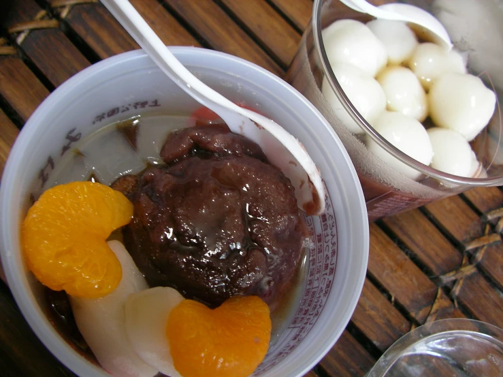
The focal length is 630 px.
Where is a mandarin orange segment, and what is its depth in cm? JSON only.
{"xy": [75, 238], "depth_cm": 18.3}
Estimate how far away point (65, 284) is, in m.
0.182
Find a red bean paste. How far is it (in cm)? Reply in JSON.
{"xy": [214, 218], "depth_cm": 20.1}
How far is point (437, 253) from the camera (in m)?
0.257
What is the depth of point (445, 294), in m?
0.252
